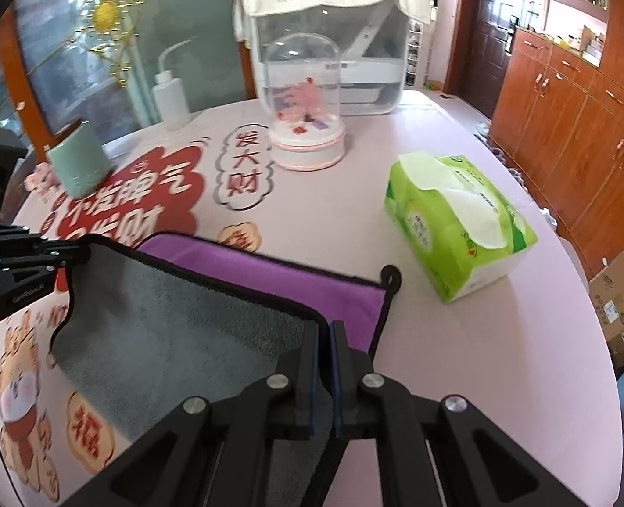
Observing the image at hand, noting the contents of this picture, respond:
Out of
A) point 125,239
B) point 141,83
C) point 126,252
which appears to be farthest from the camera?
point 141,83

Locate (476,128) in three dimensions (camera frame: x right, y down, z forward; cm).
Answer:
(147.2, -113.7, 189.7)

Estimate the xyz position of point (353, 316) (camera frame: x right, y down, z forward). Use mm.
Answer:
(33, 51, 210)

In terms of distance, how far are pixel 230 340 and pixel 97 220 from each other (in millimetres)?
357

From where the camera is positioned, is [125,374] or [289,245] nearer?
[125,374]

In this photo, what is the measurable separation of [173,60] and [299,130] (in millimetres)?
431

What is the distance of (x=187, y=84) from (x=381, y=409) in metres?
0.692

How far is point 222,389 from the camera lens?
14.1 centimetres

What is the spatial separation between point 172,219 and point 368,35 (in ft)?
1.285

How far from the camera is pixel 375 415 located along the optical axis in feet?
0.211

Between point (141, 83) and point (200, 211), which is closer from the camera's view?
point (200, 211)

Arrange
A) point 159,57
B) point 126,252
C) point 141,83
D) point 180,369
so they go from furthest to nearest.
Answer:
point 141,83 > point 159,57 > point 126,252 > point 180,369

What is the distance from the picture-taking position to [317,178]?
33.0 cm

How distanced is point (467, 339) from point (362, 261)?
0.124 m

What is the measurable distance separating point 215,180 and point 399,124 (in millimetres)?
321

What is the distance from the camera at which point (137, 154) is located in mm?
422

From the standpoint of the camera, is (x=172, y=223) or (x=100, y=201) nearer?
(x=172, y=223)

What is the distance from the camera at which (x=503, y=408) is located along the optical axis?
15.6cm

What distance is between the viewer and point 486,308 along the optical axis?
213 mm

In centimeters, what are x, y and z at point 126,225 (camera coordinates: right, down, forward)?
(-25.6, -3.9, 30.5)

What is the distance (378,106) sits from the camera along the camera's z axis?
1.362ft

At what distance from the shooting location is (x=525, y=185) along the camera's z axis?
137.3cm

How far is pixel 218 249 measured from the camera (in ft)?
0.863
